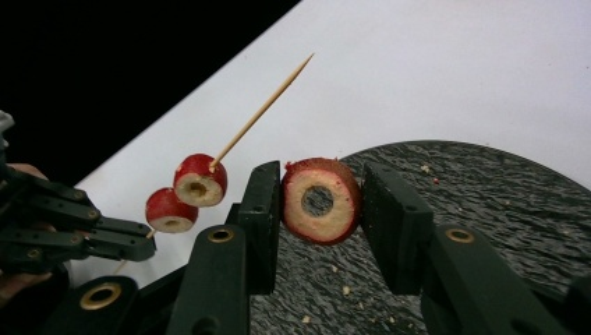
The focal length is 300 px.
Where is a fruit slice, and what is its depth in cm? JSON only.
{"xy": [318, 177], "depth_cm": 8.4}
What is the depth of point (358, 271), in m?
0.182
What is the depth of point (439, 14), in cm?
32.1
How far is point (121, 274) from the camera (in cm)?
27.8
